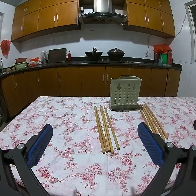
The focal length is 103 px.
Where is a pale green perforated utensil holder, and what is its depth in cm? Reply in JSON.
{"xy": [124, 94], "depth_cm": 42.6}
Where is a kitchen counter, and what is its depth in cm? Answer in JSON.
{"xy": [112, 62], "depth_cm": 154.1}
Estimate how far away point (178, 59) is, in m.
1.493
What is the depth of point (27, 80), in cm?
162.5
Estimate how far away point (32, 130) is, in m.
0.298
